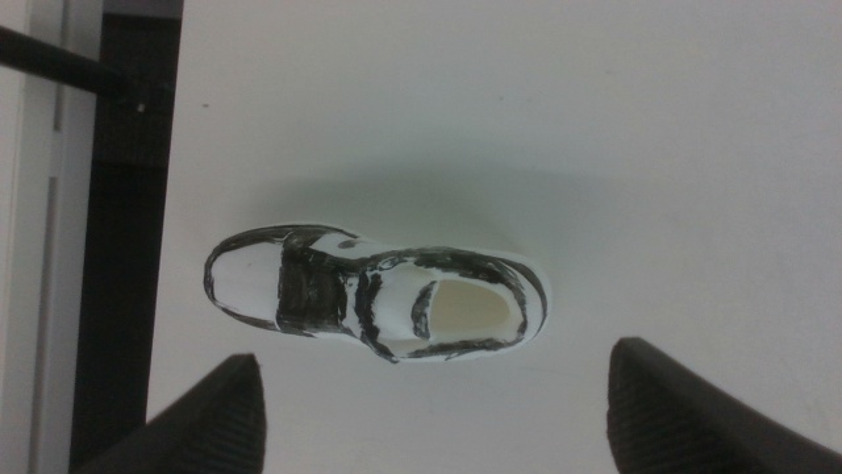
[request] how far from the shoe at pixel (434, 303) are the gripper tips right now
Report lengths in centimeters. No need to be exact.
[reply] My estimate: 12 cm.
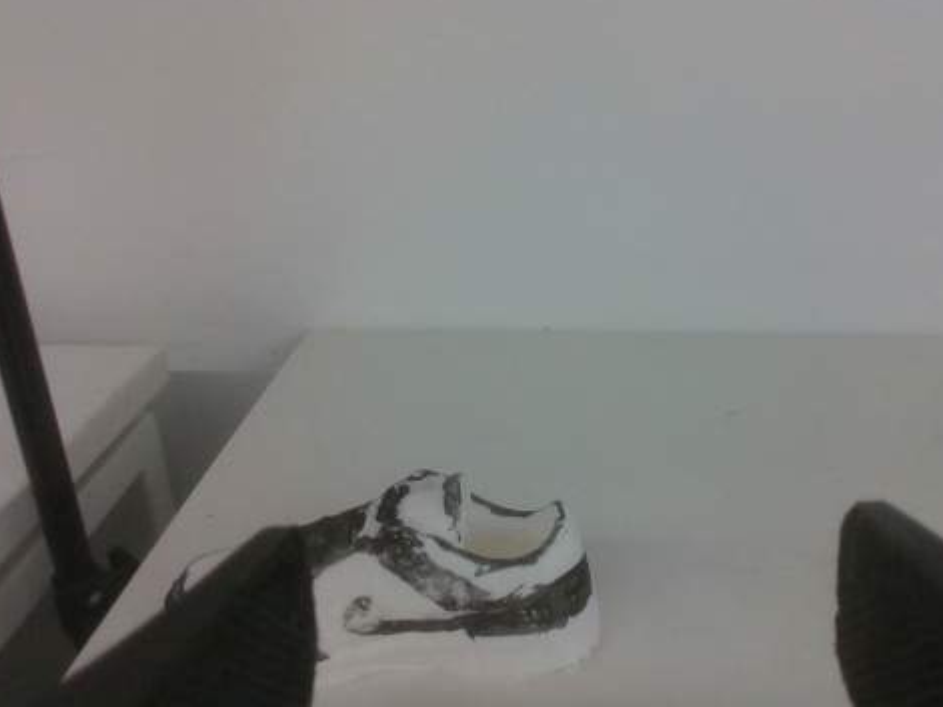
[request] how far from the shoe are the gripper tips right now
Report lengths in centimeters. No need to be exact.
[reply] My estimate: 25 cm.
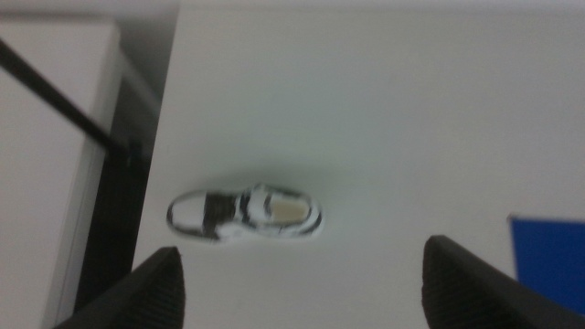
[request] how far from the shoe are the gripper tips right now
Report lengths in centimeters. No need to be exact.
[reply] My estimate: 29 cm.
